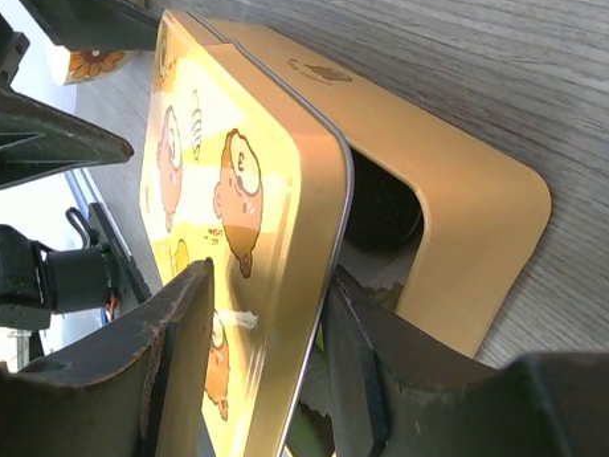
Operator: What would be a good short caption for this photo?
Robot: Black gripper fingers on either side of the open, patterned front of a yellow box on a wood-grain surface.
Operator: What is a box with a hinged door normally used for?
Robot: Storing things inside
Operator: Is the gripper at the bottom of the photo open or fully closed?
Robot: It is partly open, with its two fingers apart.
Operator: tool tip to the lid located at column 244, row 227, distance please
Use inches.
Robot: approx. 0.6 inches
